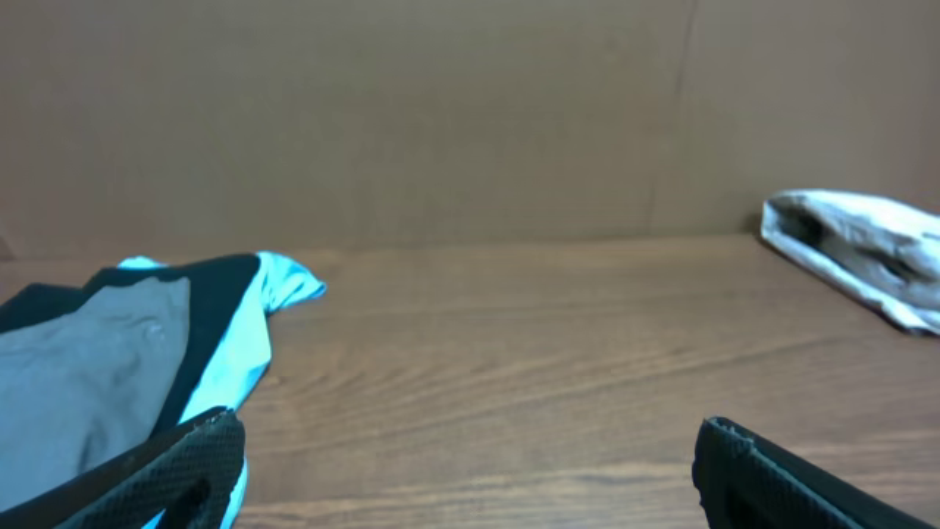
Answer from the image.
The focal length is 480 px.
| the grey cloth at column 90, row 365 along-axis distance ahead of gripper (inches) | 7.7 |
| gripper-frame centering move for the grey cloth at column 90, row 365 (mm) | left: 267 / down: 136 |
